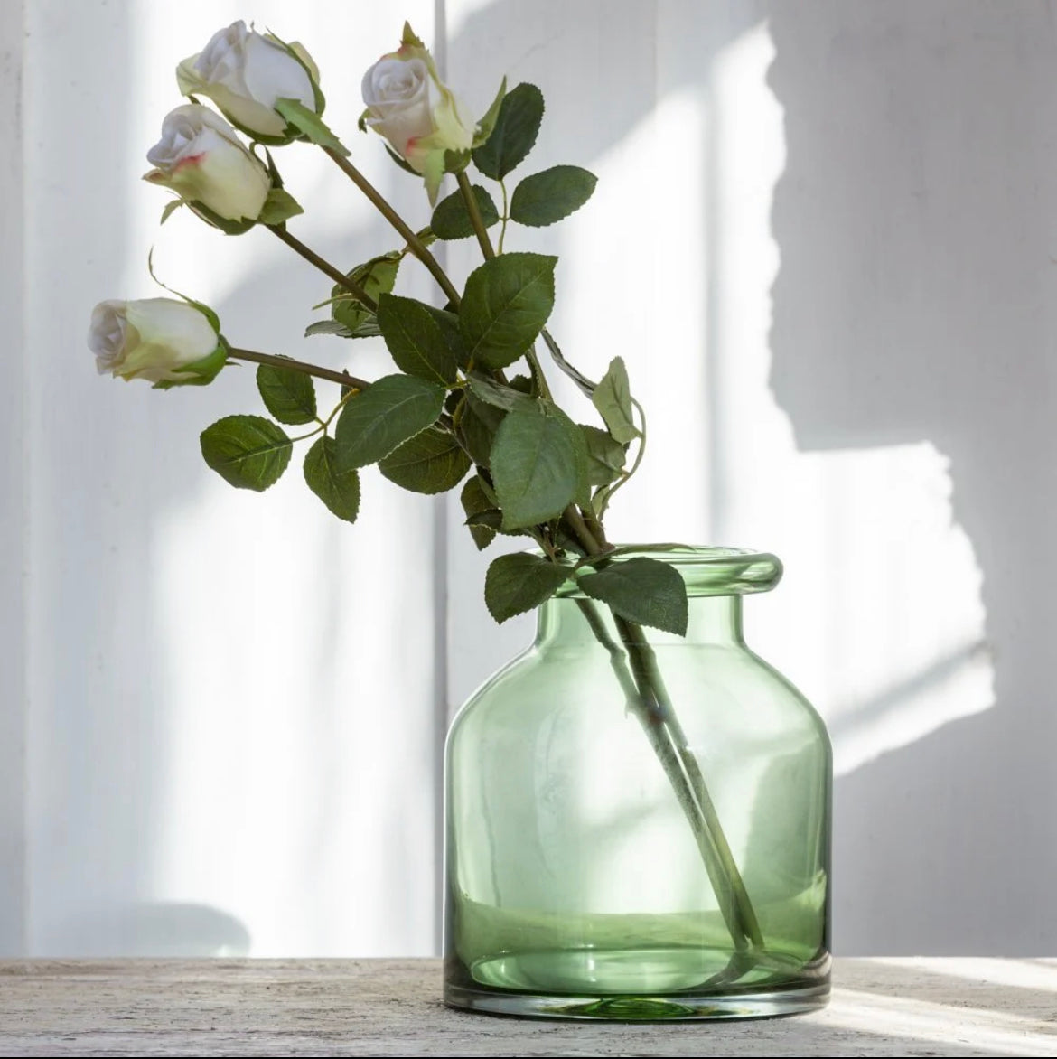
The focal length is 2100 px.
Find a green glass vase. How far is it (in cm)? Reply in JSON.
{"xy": [639, 818], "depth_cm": 92.0}
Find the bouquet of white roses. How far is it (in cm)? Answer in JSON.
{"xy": [432, 352], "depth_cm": 89.7}
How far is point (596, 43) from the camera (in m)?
1.317
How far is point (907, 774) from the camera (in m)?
1.317
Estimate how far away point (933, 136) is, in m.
1.331
